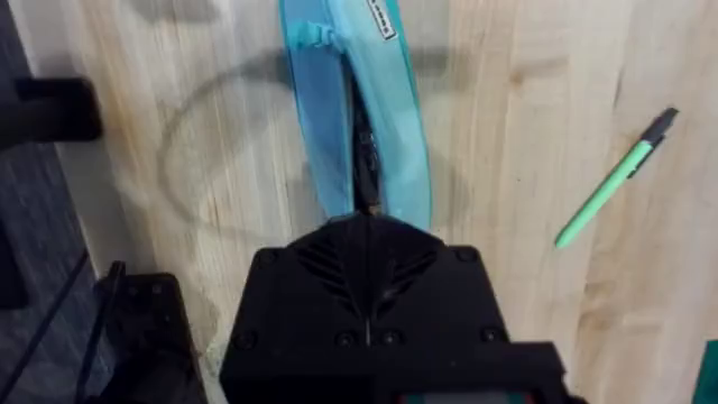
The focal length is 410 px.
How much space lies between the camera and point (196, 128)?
1.053 feet

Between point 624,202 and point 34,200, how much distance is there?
57.71 inches

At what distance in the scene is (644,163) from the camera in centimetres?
35.3

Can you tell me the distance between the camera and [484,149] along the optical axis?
1.118ft

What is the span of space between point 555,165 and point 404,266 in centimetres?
24.3

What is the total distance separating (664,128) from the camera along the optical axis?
0.336 metres

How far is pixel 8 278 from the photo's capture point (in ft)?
4.174

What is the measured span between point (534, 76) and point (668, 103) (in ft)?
0.387

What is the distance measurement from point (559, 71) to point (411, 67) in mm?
126

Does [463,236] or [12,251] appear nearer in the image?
[463,236]

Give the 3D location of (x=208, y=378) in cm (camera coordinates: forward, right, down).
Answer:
(41.0, -15.6, 18.3)

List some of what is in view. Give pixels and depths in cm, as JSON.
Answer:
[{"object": "green pen", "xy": [617, 180], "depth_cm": 34.9}]

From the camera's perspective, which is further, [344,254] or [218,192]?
[218,192]

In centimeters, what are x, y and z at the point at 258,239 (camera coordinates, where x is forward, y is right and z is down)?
(35.8, -9.2, 3.8)

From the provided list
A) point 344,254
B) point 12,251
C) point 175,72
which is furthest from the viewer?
point 12,251

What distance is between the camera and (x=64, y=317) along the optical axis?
4.376ft

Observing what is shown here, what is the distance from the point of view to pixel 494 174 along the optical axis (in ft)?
1.145

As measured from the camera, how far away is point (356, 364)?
0.113 meters
